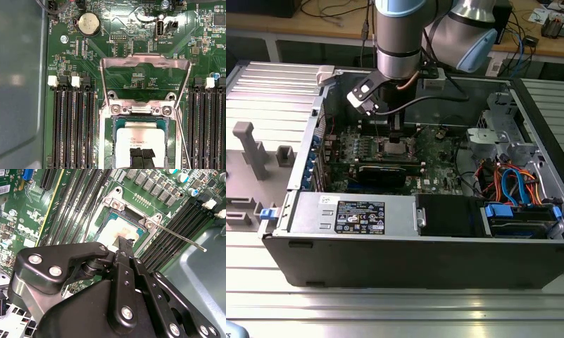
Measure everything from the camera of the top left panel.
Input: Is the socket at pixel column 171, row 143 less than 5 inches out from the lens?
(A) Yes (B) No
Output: (B)
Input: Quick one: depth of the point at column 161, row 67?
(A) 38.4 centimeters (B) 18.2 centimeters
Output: (B)
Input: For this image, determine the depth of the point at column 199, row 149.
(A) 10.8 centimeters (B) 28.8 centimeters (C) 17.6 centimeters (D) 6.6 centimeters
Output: (C)
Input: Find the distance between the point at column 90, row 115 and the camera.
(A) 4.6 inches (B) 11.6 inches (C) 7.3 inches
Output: (C)
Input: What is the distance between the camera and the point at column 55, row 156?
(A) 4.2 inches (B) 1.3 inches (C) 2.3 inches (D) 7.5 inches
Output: (D)
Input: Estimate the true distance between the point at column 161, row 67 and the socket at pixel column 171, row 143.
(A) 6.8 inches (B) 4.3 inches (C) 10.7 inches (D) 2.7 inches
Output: (D)
